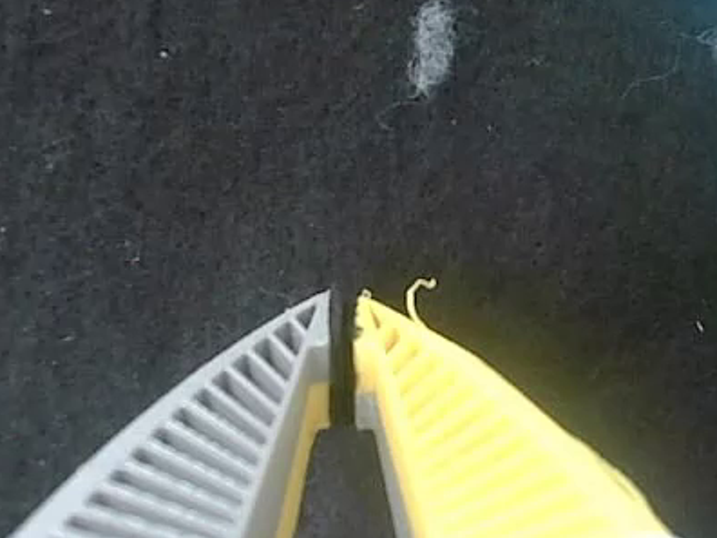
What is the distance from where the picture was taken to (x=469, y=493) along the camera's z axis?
93 mm

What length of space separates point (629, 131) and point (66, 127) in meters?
0.10

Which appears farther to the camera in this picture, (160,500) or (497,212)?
(497,212)

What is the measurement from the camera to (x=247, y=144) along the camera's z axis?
150 millimetres

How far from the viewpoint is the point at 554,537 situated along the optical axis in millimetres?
84

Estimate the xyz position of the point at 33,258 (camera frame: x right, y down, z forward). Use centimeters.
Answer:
(-5.9, -0.2, 15.7)

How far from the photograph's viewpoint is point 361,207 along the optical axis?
147 mm

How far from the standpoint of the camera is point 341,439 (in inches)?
5.70

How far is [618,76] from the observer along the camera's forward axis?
0.14 meters

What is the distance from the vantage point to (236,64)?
15.1 cm

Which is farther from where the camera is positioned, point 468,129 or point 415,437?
point 468,129

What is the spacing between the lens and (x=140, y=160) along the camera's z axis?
0.15m

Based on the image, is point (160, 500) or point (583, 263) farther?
point (583, 263)

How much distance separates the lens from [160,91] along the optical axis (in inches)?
6.03

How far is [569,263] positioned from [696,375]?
2.8 centimetres

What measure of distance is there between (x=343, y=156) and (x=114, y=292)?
48 millimetres

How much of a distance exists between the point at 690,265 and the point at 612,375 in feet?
0.08

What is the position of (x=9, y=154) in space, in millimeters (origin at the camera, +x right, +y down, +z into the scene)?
(-65, -21, 158)

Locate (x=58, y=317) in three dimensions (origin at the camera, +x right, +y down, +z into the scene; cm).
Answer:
(-5.4, 0.9, 15.6)

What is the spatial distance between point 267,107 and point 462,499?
0.08 m

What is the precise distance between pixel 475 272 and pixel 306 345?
0.122 feet
